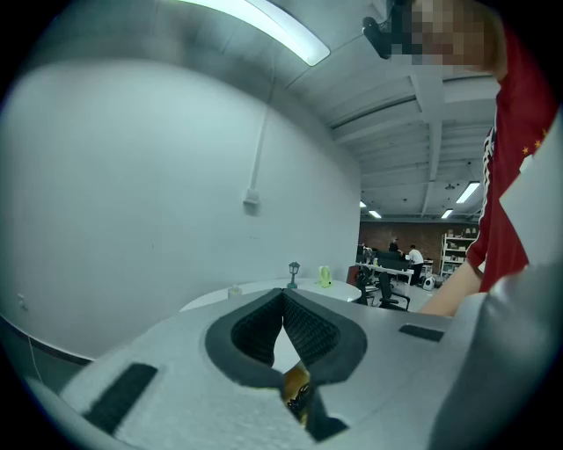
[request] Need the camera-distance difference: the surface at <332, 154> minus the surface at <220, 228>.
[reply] 809 millimetres farther.
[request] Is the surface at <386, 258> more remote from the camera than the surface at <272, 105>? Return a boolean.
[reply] True
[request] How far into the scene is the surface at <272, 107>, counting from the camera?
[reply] The depth is 961 millimetres.
